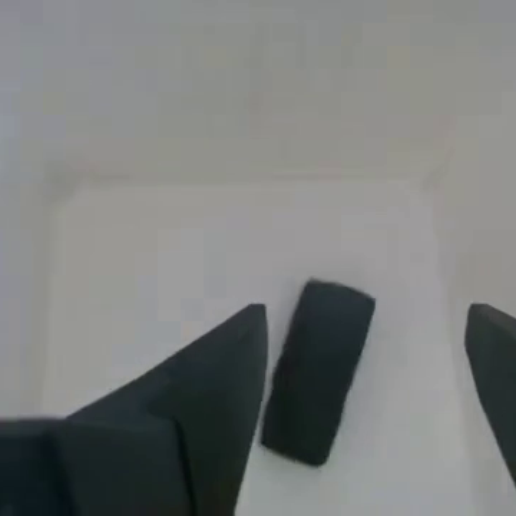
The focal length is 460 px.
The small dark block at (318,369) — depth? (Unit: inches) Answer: 10.5 inches
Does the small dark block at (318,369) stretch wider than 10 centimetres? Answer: No
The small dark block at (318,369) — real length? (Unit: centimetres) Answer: 10.1 centimetres
